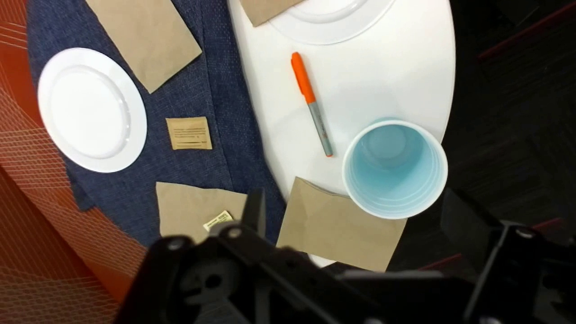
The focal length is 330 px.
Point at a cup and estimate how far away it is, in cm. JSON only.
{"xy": [394, 165], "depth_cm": 41.1}
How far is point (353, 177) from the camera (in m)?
0.35
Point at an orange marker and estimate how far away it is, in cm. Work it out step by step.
Pixel: (299, 68)
Edge pixels: (293, 53), (329, 156)
Apparent span = sqrt((329 - 293)**2 + (156 - 53)**2) = 109 px
Actual span ~ 13.7 cm
Depth = focal length * actual span / apparent span = 330 * 13.7 / 109 = 41.5 cm
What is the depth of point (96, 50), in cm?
46.7
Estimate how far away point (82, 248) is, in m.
0.97
